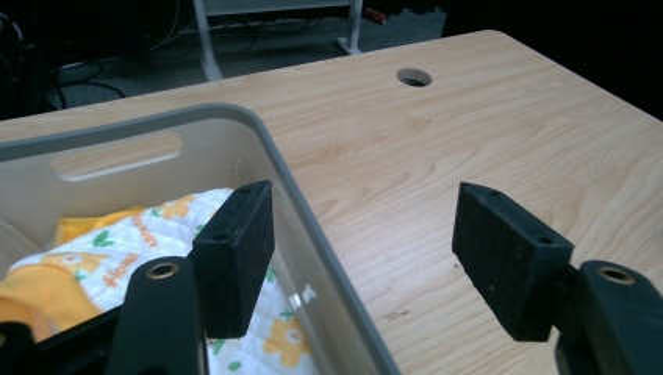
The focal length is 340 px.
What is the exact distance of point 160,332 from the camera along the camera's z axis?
51 millimetres

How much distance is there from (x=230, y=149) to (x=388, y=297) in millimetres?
168

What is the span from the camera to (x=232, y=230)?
0.07m

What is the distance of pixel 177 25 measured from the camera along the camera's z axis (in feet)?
5.76

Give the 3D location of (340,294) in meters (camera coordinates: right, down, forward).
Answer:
(0.004, 0.052, 0.167)

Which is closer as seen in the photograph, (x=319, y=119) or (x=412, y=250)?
(x=412, y=250)

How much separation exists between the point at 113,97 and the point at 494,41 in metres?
1.53

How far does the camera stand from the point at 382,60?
496mm

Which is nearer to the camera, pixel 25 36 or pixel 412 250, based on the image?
pixel 412 250

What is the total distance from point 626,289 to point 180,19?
2.09 meters

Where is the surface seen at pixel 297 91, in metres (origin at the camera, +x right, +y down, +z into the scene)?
(-0.042, -0.121, 0.425)

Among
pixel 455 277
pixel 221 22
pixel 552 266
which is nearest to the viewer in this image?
pixel 552 266

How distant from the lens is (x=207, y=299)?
0.07 m

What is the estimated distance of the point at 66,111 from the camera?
0.36 m

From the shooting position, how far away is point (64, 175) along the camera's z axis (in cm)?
23.2

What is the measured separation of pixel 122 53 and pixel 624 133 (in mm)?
1823

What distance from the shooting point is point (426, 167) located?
0.35 metres
